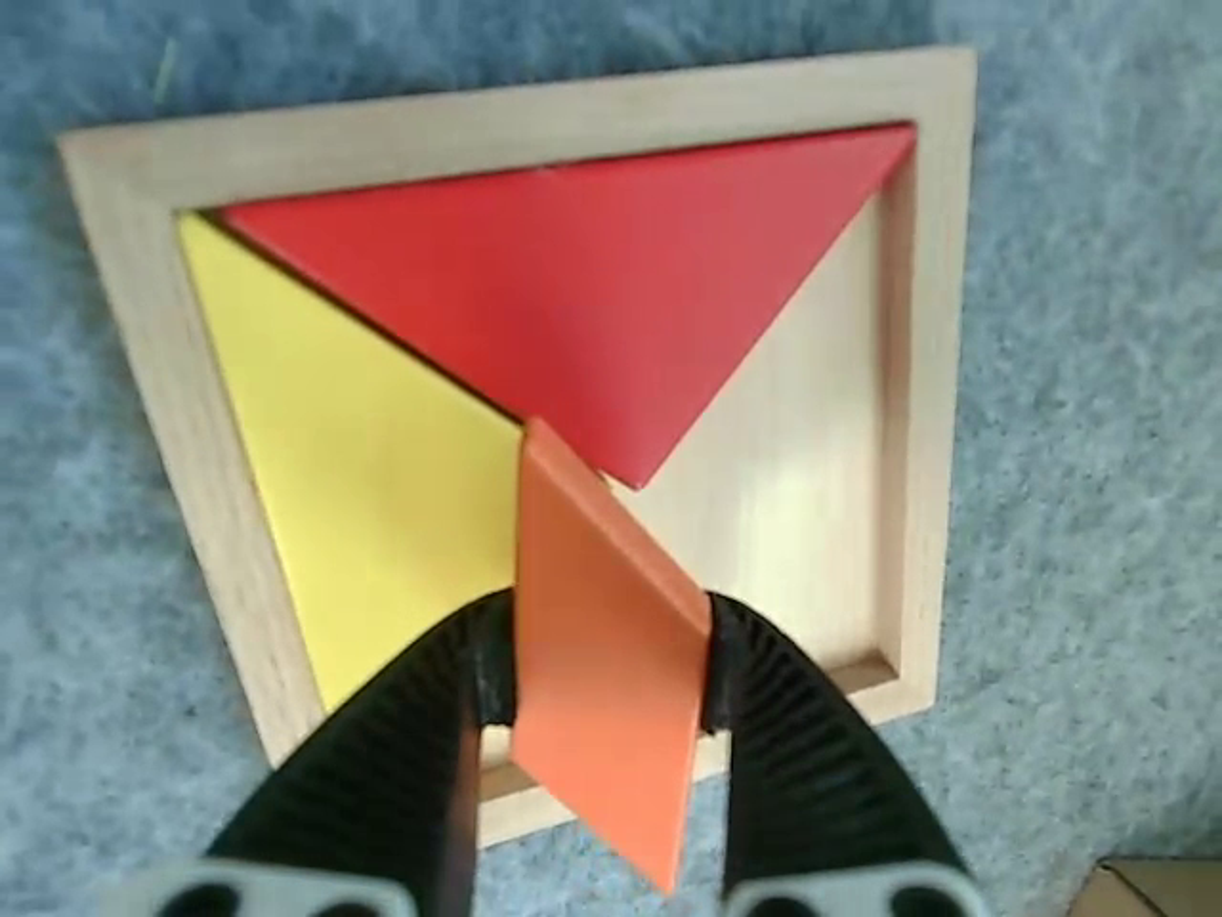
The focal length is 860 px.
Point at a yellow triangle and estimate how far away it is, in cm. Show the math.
Pixel: (384, 467)
Endpoints: (250, 464), (471, 396)
Size in pixels = sqrt((471 - 250)^2 + (464 - 396)^2) = 231 px
True size ≈ 3.1 cm
Depth = focal length * true size / size in pixels = 860 * 3.1 / 231 = 11.5 cm
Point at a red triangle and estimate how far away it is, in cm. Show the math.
Pixel: (596, 295)
Endpoints: (567, 164), (604, 469)
Size in pixels = sqrt((604 - 567)^2 + (469 - 164)^2) = 307 px
True size ≈ 4.4 cm
Depth = focal length * true size / size in pixels = 860 * 4.4 / 307 = 12.3 cm
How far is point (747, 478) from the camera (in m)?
0.151
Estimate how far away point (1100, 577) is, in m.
0.192
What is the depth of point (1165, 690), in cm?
21.5
